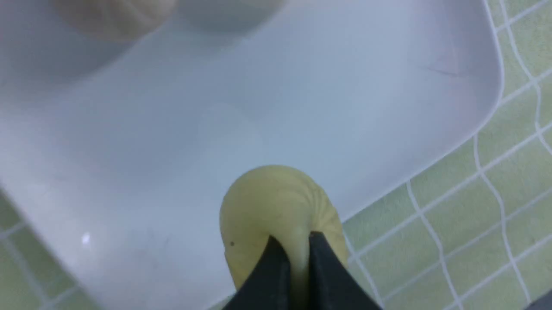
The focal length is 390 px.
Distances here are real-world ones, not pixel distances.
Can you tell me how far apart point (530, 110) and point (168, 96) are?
0.228 metres

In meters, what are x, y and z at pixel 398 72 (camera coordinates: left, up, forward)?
(-0.068, 0.050, 0.221)

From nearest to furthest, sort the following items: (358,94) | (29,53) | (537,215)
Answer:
1. (29,53)
2. (358,94)
3. (537,215)

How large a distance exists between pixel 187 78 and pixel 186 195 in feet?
0.198

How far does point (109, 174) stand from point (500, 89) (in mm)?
231

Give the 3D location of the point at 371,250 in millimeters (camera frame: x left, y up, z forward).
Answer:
(-58, -57, 243)

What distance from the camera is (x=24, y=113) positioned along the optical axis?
172 millimetres

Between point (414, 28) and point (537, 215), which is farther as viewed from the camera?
point (537, 215)

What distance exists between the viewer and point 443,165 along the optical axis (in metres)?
0.246

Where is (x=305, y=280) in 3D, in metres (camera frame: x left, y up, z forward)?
(-0.006, -0.029, 0.094)

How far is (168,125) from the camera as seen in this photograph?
0.194 metres

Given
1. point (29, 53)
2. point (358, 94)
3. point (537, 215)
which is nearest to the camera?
point (29, 53)

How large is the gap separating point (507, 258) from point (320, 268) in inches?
9.41

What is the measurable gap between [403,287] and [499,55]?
158mm

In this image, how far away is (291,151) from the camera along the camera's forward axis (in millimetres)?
214

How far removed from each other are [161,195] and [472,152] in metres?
0.192

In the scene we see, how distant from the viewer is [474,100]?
22.1 centimetres

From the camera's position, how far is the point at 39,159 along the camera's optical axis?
17.5cm

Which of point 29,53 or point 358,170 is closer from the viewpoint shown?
point 29,53

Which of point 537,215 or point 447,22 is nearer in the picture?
point 447,22

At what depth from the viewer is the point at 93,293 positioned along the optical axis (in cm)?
19.5

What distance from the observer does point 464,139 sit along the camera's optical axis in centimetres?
21.8

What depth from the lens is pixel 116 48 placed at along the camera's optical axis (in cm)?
18.1
